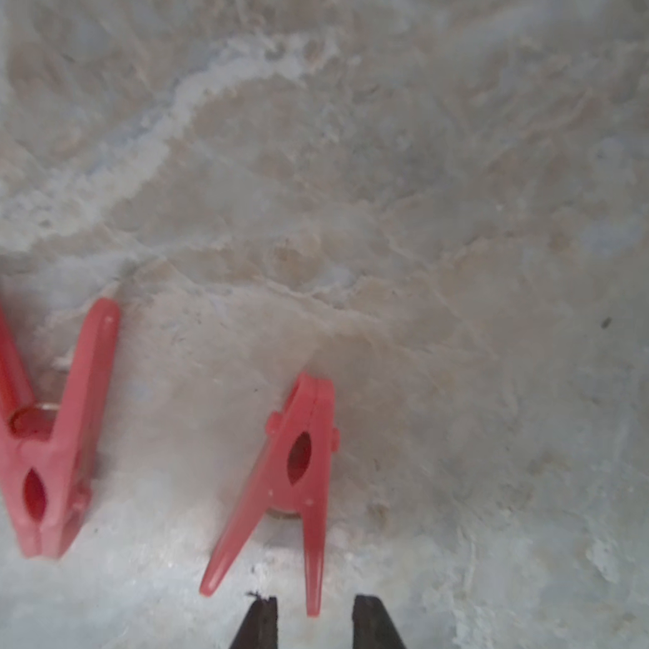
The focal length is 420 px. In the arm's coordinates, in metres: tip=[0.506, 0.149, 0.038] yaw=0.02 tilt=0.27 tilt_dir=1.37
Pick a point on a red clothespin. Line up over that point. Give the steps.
Red clothespin: pixel (39, 443)
Spot straight below the gripper: (317, 578)
Gap right in the image ≈ -0.059 m
Gap up in the image ≈ 0.037 m
Image right, in the arm's axes = (cos(yaw), sin(yaw)) = (cos(0.02), sin(0.02)) = (1.000, 0.020)
Image up, in the arm's axes = (-sin(yaw), cos(yaw)) = (-0.020, 1.000)
Move = gap right * image right + gap up * image up = -0.059 * (1.000, 0.020) + 0.037 * (-0.020, 1.000) = (-0.060, 0.036) m
New position = tip + move = (0.506, 0.149) + (-0.060, 0.036) = (0.446, 0.185) m
Distance to move = sqrt((-0.060)^2 + 0.036^2) = 0.070 m
Lined up already (within 0.02 m)? 0.070 >= 0.02, so no
